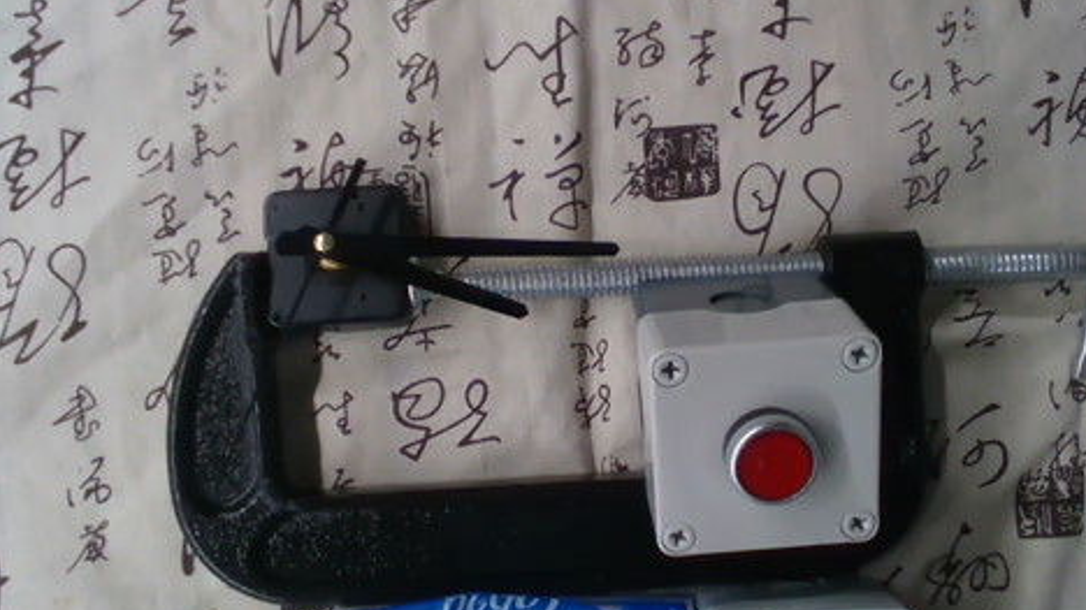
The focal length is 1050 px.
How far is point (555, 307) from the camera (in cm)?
42.3
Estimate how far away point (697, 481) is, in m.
0.339
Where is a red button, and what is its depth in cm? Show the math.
Location: (773, 458)
Opposite edges: (747, 492), (800, 439)
Size in pixels = √((800 - 747)² + (492 - 439)²) = 75 px
Physical size ≈ 2.3 cm
Depth = focal length × physical size / size in pixels = 1050 × 2.3 / 75 = 32.2 cm
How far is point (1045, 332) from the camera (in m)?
0.427
